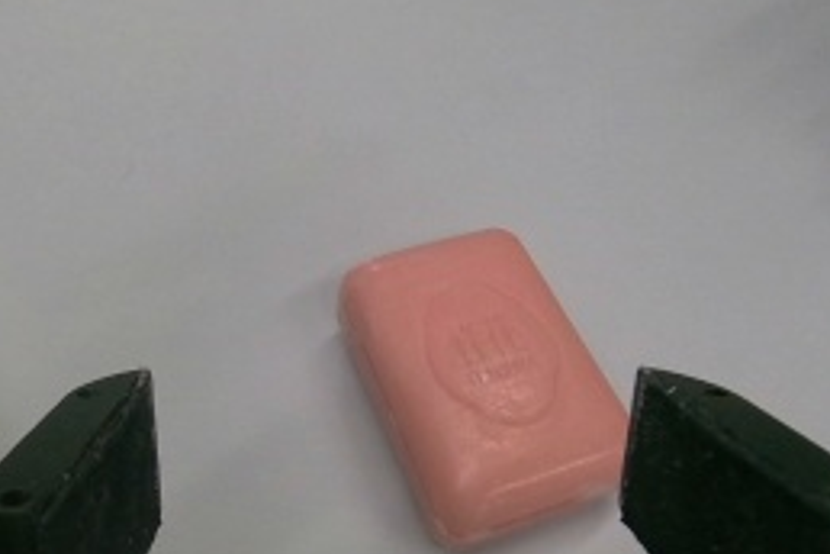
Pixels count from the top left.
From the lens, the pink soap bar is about 16.6 centimeters away.
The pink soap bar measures 5.2 centimeters across.
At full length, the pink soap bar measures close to 7.4 centimeters.
